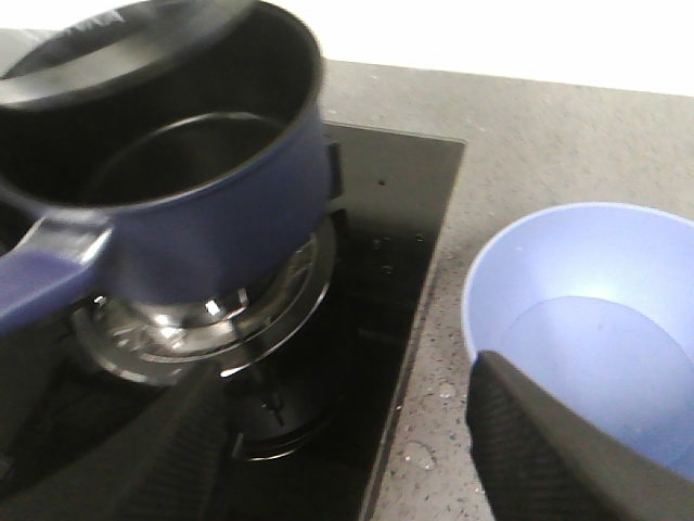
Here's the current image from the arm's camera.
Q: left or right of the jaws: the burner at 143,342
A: left
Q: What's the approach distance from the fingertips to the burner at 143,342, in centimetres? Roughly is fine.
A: 19
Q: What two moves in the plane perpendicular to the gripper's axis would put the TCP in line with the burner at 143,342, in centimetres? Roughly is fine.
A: 12 left / 10 down
